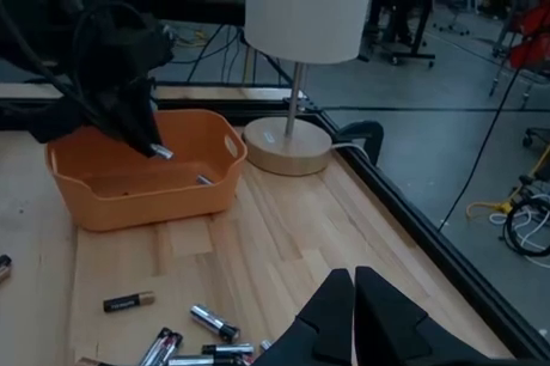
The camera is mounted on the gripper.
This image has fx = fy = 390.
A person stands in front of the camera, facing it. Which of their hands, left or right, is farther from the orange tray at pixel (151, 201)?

Left

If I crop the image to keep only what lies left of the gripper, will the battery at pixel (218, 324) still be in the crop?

Yes

